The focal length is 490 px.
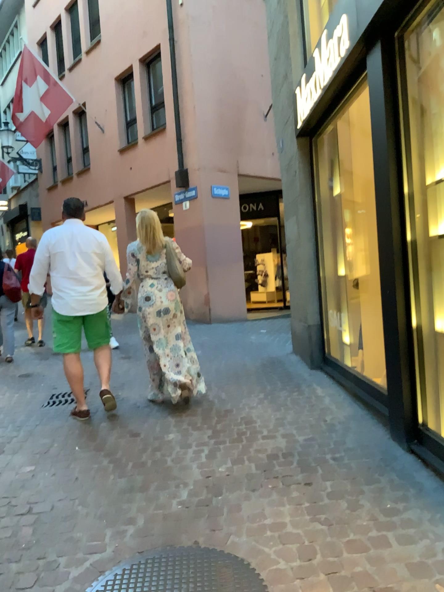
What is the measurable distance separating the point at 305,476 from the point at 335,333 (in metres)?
2.06

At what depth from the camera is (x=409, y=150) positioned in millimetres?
2936

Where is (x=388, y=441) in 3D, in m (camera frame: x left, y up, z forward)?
(-1.05, -0.95, 3.08)

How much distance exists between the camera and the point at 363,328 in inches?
145

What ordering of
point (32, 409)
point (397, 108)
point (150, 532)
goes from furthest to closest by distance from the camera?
point (32, 409), point (397, 108), point (150, 532)

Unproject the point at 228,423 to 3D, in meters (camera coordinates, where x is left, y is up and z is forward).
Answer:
(-0.06, -1.00, 3.68)

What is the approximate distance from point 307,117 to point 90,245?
217 centimetres

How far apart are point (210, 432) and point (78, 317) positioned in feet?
4.64

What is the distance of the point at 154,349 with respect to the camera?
4.12 meters

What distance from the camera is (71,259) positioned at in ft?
12.7

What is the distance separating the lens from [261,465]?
9.59 feet

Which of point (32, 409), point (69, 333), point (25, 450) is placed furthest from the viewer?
point (32, 409)

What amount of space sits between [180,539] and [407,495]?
1.13 m

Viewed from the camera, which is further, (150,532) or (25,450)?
(25,450)

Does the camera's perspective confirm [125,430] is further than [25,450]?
Yes

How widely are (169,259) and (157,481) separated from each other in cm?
193

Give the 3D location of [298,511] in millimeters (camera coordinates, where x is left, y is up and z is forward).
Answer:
(-374, -1071, 2385)

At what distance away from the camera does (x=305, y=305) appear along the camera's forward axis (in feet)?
16.3

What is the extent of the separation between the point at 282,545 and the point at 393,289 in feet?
5.14

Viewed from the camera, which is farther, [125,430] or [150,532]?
[125,430]

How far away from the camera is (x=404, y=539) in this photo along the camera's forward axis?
6.88 ft

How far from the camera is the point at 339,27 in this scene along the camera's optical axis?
3205 millimetres

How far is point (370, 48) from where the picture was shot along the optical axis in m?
2.94
